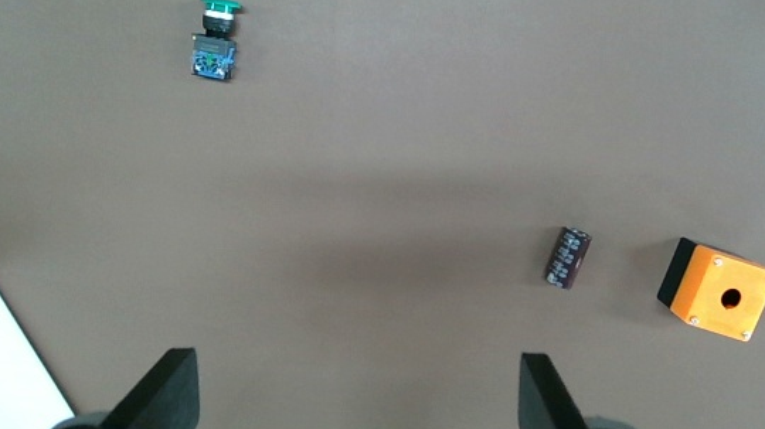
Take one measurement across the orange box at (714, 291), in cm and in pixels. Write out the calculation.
Actual size ≈ 8.1 cm
Edges: (701, 327), (730, 253)
Size in pixels = √((730 − 701)² + (327 − 253)²) = 79 px
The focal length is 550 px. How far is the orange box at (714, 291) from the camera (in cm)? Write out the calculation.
Distance from the camera = focal length × actual size / size in pixels = 550 × 8.1 / 79 = 56.4 cm
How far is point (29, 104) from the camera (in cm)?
57.3
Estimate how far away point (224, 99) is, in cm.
57.4
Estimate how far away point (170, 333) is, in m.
0.617
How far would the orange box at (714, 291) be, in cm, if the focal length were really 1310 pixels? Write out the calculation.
Distance from the camera = focal length × actual size / size in pixels = 1310 × 8.1 / 79 = 134.3 cm
